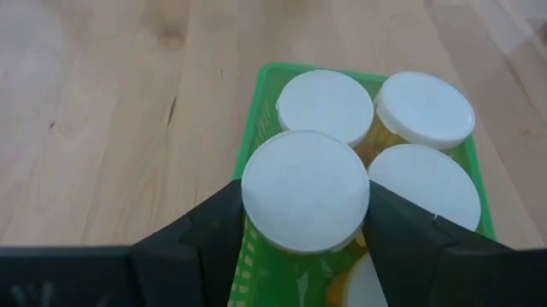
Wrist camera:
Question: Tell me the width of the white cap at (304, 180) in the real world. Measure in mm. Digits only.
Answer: 43

